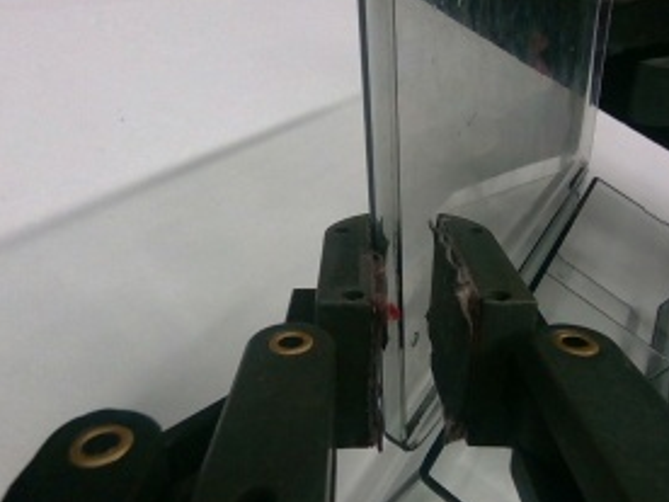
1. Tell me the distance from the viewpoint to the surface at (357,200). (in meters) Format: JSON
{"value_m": 0.236}
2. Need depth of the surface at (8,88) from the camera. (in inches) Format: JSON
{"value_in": 8.4}
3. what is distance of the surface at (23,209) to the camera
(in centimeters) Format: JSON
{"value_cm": 17.5}
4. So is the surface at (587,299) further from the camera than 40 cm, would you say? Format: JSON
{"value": false}
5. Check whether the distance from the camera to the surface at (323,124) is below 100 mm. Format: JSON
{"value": false}
